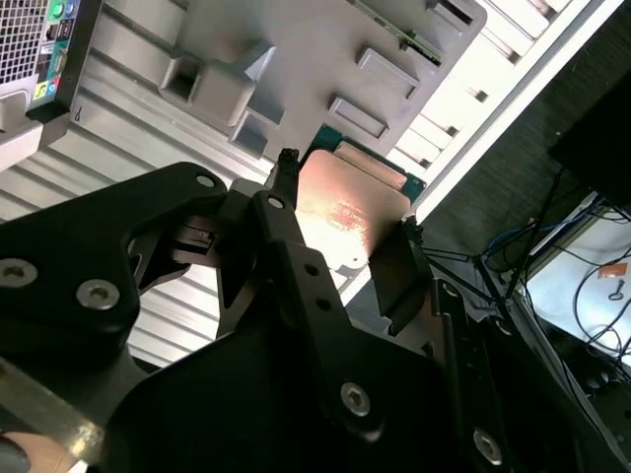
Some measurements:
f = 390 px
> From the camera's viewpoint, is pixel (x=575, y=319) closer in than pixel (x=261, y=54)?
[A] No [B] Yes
[A]
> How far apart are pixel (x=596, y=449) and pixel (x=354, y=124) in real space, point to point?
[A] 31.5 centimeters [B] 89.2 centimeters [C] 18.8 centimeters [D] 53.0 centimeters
[A]
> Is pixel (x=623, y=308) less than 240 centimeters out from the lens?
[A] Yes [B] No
[A]
